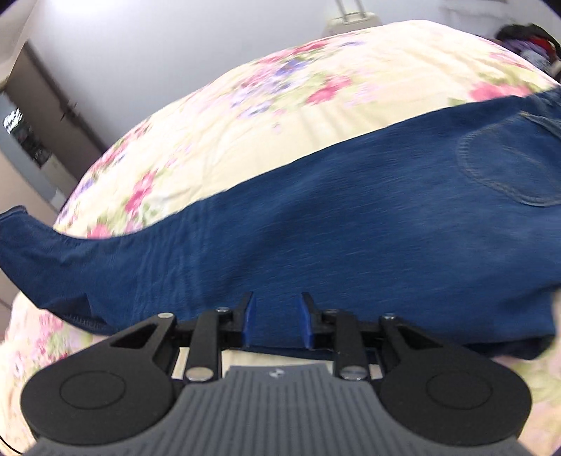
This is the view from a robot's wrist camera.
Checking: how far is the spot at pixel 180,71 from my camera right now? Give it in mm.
Somewhere near 1696 mm.

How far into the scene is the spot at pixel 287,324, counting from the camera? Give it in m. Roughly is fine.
I'd say 0.19 m.

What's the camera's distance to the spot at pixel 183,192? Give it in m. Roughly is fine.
Approximately 0.41 m.

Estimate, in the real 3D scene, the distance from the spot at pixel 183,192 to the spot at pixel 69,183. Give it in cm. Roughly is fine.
Straight line: 431 cm.

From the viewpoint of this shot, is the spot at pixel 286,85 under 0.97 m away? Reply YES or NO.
YES.

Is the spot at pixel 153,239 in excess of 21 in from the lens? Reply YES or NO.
NO.

